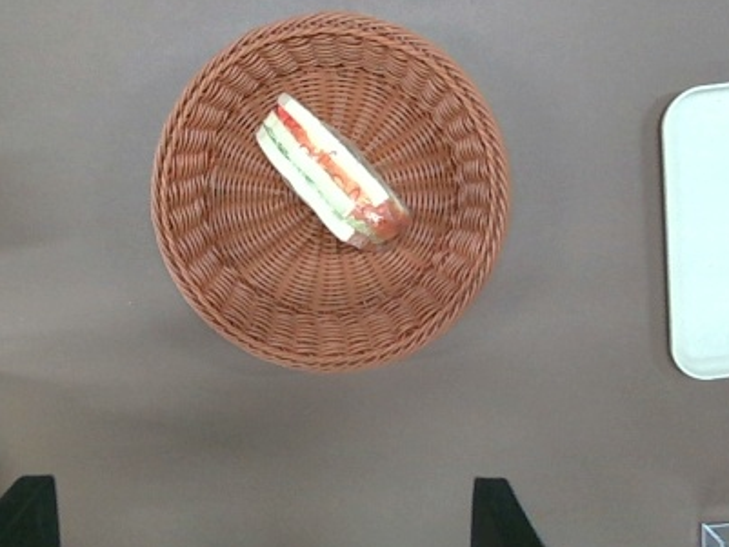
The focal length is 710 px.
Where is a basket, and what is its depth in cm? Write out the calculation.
Position in the image: (209, 262)
Opposite edges: (151, 191), (509, 191)
Span in the image = 509 - 151 = 358 px
Physical span ≈ 29.2 cm
Depth = focal length · physical span / span in the image = 710 · 29.2 / 358 = 57.9 cm
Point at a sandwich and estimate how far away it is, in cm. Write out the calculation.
Position in the image: (328, 171)
Opposite edges: (302, 201), (352, 151)
Span in the image = √((352 - 302)² + (201 - 151)²) = 71 px
Physical span ≈ 5.3 cm
Depth = focal length · physical span / span in the image = 710 · 5.3 / 71 = 53.0 cm
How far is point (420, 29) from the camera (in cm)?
60.7
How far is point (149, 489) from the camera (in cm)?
68.5
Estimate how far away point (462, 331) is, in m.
0.652
